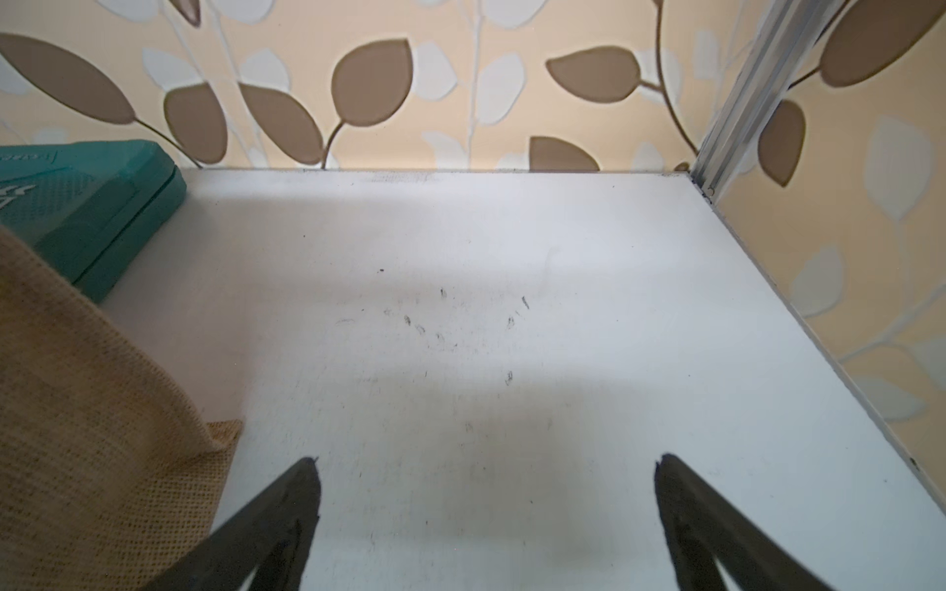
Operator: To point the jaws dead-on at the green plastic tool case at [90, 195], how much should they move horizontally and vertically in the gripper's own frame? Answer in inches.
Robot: You'd move 12.7 in to the left and 1.2 in up.
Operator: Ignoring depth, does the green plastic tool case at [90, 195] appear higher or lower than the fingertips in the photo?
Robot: The green plastic tool case at [90, 195] is higher in the photo.
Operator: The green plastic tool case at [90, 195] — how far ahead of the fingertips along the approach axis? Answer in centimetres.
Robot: Around 20.9 cm to go.
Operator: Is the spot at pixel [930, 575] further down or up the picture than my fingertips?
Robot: The spot at pixel [930, 575] is further down in the picture.
